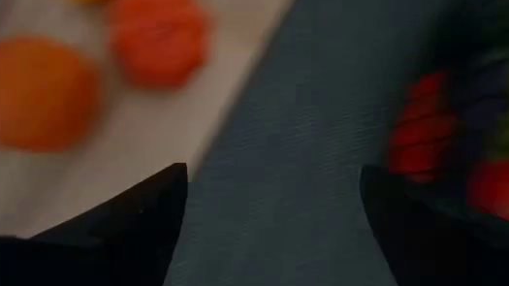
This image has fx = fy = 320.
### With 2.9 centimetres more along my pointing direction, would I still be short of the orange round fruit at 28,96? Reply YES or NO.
YES.

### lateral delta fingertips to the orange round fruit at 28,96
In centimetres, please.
Left: 13.4 centimetres.

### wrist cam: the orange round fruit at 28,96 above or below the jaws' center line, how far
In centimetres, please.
Up: 1.2 centimetres.

